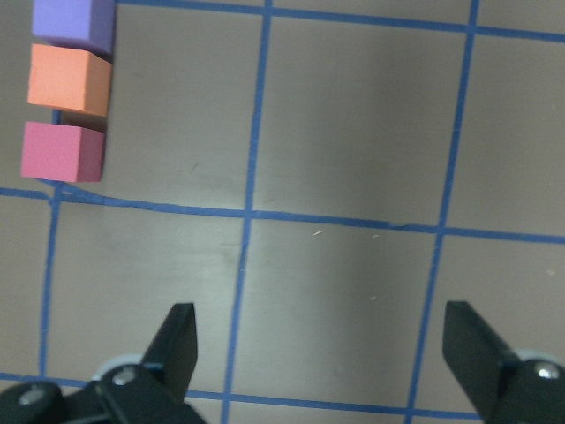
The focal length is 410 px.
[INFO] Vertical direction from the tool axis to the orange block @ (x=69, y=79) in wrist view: Up.
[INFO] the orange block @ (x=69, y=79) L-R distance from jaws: Left: 9.9 inches.
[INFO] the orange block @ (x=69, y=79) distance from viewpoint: 17.1 inches.
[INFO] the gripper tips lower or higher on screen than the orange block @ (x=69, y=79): Lower.
